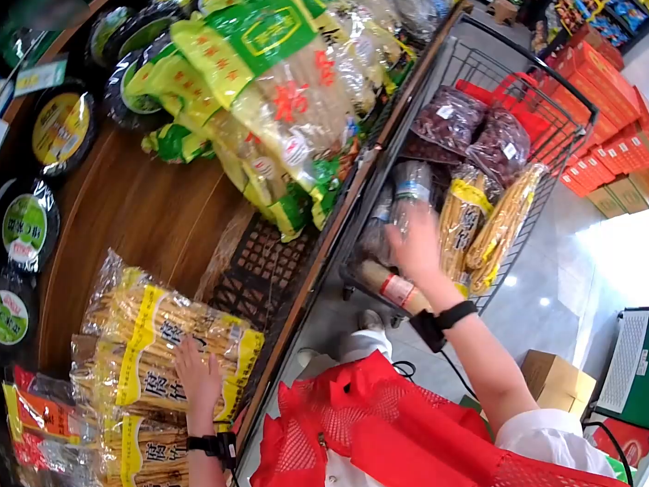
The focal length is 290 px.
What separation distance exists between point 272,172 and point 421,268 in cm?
32.1

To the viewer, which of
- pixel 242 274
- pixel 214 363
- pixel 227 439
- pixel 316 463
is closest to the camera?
pixel 316 463

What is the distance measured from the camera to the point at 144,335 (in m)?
0.46

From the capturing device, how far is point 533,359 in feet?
3.84

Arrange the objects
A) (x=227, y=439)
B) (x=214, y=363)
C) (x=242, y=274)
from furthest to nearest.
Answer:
(x=242, y=274), (x=214, y=363), (x=227, y=439)

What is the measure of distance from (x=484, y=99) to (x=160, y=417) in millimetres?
1223

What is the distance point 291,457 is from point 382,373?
22.3cm

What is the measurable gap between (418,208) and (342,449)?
38.0cm

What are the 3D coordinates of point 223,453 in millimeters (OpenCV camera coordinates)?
(-186, 345, 364)

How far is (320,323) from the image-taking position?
1347 mm

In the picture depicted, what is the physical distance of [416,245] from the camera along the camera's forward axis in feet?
1.41

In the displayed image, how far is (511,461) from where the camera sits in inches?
5.46

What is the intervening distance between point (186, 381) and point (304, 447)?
264mm

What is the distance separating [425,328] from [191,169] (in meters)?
0.62

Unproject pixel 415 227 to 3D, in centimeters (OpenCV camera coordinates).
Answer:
(14.5, -2.6, 43.9)

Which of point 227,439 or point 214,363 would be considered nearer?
point 227,439

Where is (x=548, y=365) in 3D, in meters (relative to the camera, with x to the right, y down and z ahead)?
(1.126, 0.598, 1.008)

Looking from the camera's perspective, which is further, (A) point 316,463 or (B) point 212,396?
(B) point 212,396

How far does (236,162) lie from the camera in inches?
21.16

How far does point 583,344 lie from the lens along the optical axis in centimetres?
123.8

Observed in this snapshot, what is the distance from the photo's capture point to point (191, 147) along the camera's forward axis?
0.46 m

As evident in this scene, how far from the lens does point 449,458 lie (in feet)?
0.58
